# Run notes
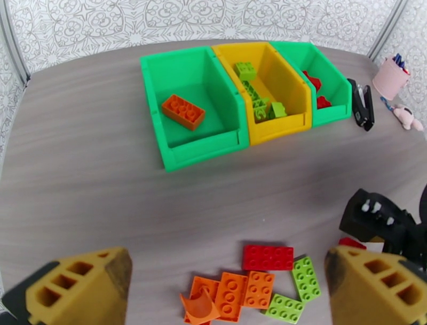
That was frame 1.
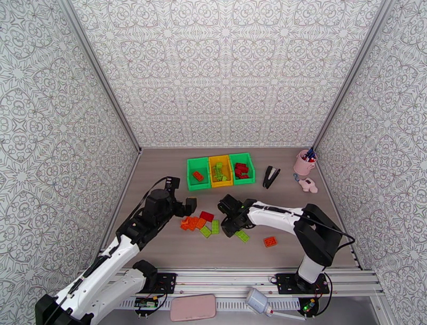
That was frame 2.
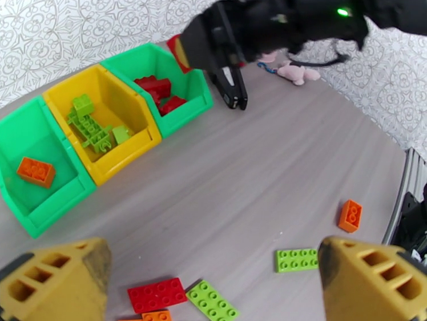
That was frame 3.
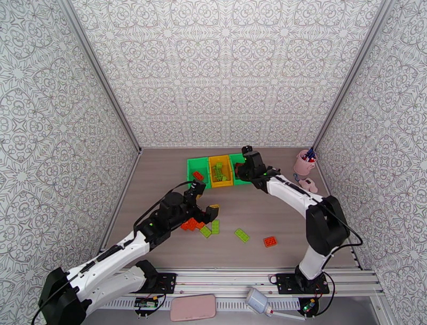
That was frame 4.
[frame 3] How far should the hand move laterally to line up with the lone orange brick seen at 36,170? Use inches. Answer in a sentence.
The TCP must translate sideways to align with the lone orange brick seen at 36,170, by 10.2 inches left.
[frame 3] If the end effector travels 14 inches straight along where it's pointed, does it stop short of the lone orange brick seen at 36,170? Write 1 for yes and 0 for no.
0
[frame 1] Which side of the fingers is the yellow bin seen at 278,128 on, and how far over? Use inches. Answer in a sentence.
Measured left/right from the fingertips, the yellow bin seen at 278,128 sits 3.2 inches right.
